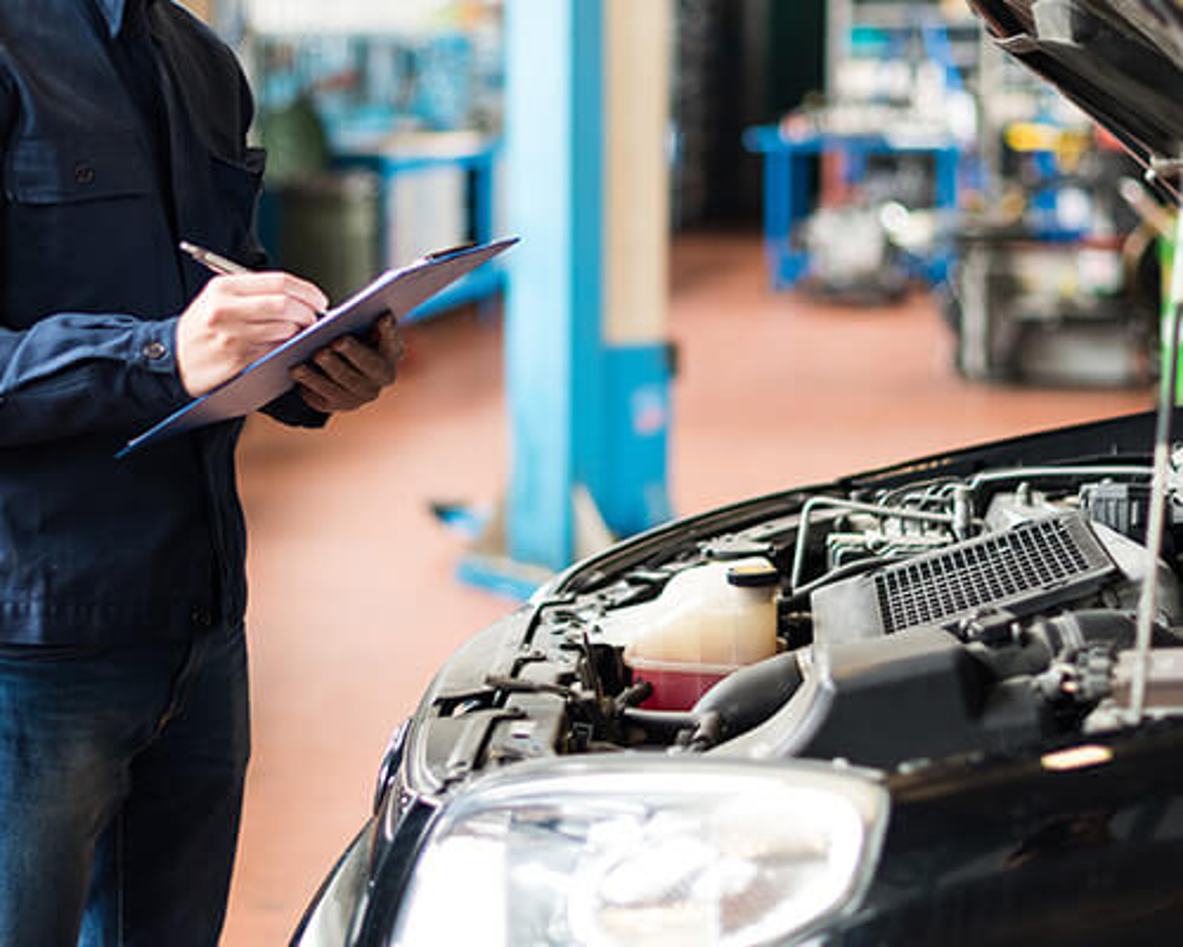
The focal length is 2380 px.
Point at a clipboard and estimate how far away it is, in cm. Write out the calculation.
Pixel: (320, 337)
Opposite edges: (117, 455), (514, 237)
Apparent size = sqrt((514 - 117)**2 + (455 - 237)**2) = 453 px
Physical size ~ 31.1 cm
Distance = focal length * physical size / apparent size = 2380 * 31.1 / 453 = 163.4 cm
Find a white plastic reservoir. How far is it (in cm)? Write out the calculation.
Pixel: (699, 628)
Opposite edges: (635, 673), (777, 576)
Apparent size = sqrt((777 - 635)**2 + (673 - 576)**2) = 172 px
Physical size ~ 13.0 cm
Distance = focal length * physical size / apparent size = 2380 * 13.0 / 172 = 179.9 cm
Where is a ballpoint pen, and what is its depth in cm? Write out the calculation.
Pixel: (218, 263)
Opposite edges: (180, 245), (322, 313)
Apparent size = sqrt((322 - 180)**2 + (313 - 245)**2) = 157 px
Physical size ~ 11.0 cm
Distance = focal length * physical size / apparent size = 2380 * 11.0 / 157 = 166.8 cm
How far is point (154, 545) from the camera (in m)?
1.681
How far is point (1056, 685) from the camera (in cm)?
152.5
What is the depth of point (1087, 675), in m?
1.519
